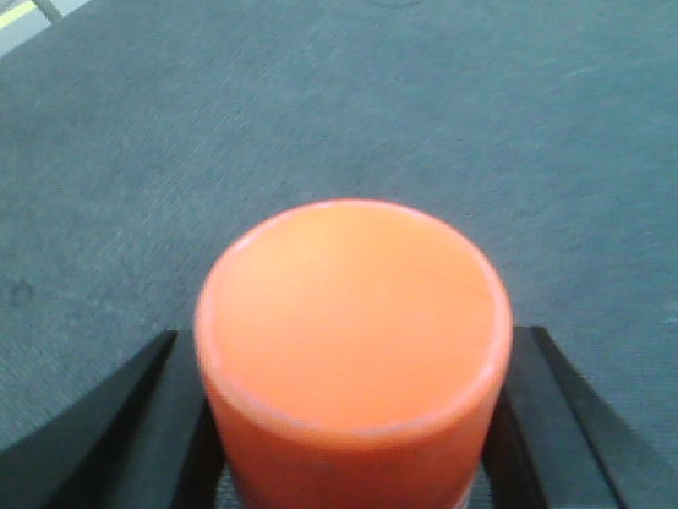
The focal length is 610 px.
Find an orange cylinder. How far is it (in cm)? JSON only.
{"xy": [353, 326], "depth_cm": 8.3}
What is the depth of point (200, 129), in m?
0.318
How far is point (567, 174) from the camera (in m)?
0.278
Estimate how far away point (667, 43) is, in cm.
32.8
